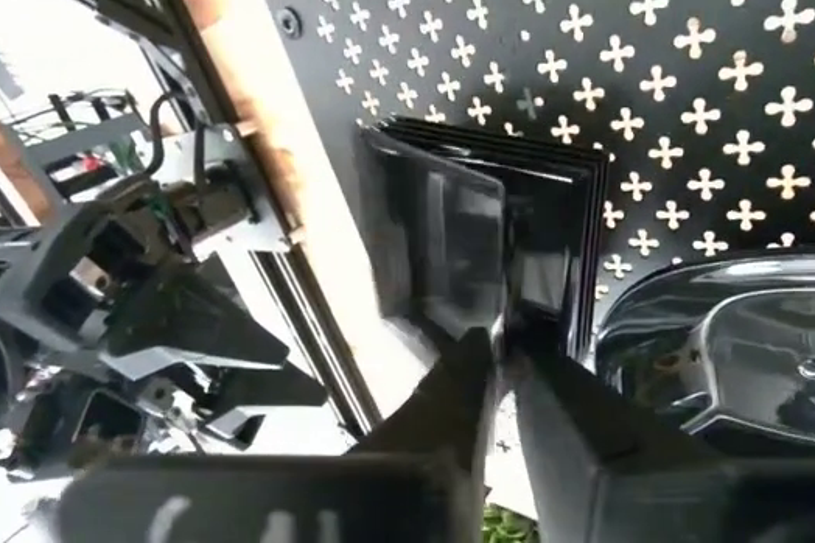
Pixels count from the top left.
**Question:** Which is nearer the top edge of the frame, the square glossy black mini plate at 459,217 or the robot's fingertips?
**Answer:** the square glossy black mini plate at 459,217

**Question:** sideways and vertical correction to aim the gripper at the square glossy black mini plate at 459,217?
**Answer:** 0.011 m to the left / 0.024 m up

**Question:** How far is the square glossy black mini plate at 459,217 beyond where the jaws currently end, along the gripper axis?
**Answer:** 0.027 m

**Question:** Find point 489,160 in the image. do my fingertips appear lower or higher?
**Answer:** lower

